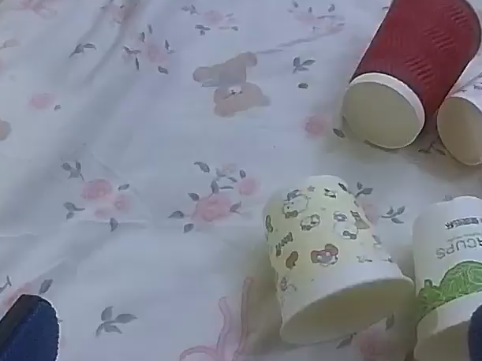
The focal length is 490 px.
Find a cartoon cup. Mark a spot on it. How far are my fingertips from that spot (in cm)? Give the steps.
Where the fingertips would meet: at (261, 290), depth ~ 13.1 cm
Cartoon cup: at (339, 281), depth ~ 21.0 cm
Forward = object depth - fingertip depth = 21.0 - 13.1 = 7.9 cm
Right of the fingertips ~ 3.5 cm
Down from the fingertips ~ 1.7 cm
Total distance = sqrt(forward**2 + right**2 + down**2) = sqrt(7.9**2 + 3.5**2 + 1.7**2) = 8.8 cm
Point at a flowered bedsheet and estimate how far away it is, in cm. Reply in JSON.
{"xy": [173, 21], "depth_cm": 40.4}
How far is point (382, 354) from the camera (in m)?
0.25
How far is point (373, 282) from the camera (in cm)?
21.1
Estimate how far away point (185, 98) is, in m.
0.35
